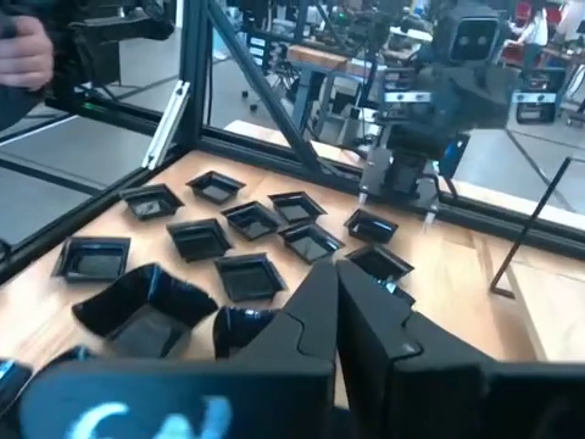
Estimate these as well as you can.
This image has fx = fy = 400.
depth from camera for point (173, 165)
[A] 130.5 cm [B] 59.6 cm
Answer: [B]
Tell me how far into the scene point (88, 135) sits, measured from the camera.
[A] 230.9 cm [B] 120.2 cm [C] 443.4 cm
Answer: [A]
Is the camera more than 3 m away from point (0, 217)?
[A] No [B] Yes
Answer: [A]
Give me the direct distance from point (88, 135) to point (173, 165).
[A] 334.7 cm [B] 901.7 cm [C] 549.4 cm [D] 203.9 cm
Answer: [D]
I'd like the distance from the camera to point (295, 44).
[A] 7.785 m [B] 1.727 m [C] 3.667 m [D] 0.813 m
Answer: [B]
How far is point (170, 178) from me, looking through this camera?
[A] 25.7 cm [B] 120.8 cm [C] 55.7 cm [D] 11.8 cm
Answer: [C]
